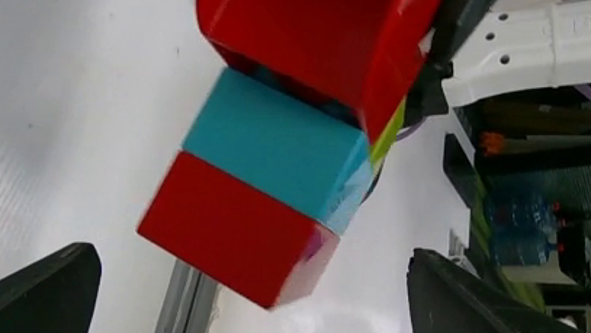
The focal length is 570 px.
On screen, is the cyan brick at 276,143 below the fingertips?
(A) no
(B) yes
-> (A)
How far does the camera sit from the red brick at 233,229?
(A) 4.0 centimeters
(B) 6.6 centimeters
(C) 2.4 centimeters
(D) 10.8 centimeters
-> (D)
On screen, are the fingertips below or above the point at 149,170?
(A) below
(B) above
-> (A)
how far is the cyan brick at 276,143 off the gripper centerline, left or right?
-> 0.8 centimeters right
